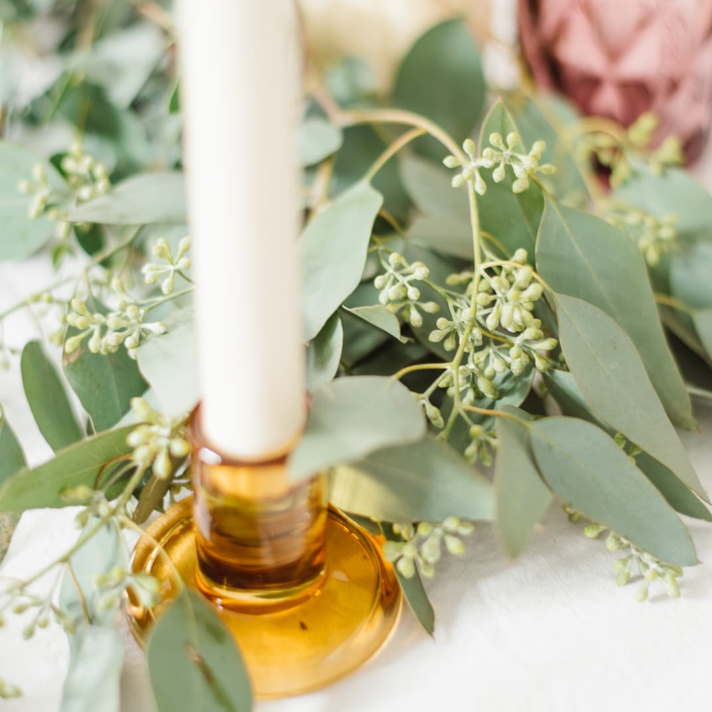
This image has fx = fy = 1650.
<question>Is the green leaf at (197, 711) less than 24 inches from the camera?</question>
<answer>yes</answer>
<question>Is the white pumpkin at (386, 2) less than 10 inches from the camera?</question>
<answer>no</answer>
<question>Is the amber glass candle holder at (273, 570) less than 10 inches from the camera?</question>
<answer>no</answer>
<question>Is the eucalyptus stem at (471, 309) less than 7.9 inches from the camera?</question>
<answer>no</answer>
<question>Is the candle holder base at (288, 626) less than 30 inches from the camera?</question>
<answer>yes</answer>
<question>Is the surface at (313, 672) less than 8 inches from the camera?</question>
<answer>no</answer>
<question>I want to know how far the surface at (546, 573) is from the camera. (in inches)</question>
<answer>The photo places the surface at (546, 573) at a depth of 15.7 inches.</answer>
